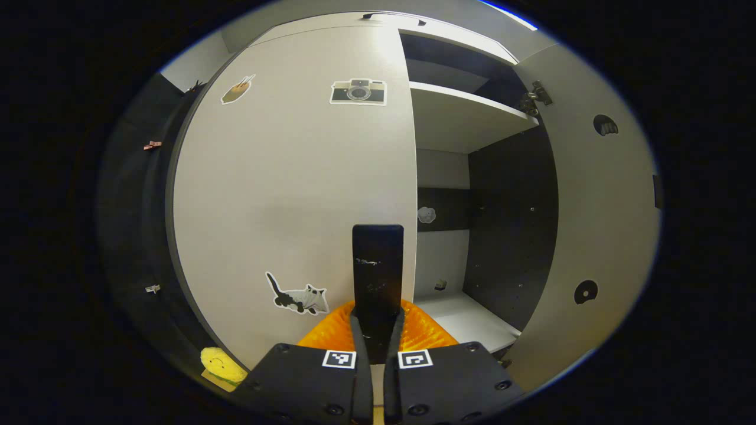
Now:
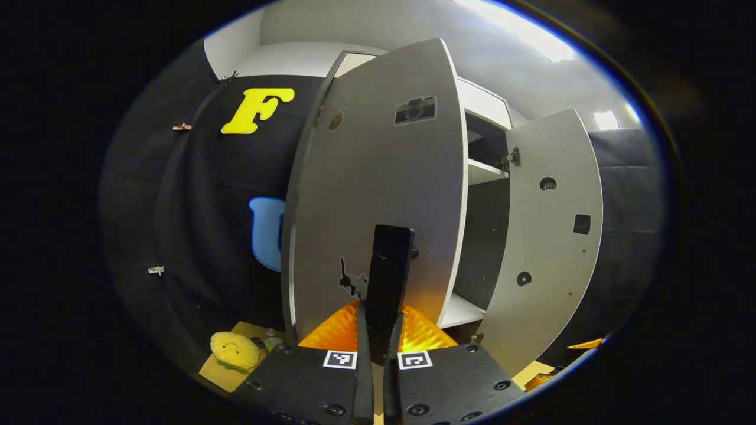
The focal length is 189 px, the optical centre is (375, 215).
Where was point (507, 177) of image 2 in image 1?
[538, 124]
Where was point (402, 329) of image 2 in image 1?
on the gripper
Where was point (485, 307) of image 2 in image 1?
[522, 327]
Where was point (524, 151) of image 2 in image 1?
[548, 84]
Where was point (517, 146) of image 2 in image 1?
[537, 80]
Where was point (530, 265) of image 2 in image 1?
[591, 267]
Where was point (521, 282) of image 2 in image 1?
[580, 298]
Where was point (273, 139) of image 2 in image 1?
hidden
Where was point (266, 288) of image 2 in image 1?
hidden
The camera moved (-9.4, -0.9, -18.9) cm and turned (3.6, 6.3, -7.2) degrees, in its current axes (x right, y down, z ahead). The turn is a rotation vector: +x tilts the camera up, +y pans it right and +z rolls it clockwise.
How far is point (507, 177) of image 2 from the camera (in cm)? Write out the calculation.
Same point in image 1: (538, 124)
Lens distortion: too large to triangulate
Depth ≈ 41.8 cm
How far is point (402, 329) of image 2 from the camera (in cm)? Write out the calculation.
Same point in image 1: it moves with the camera, so can't triangulate
Depth ≈ 9.0 cm
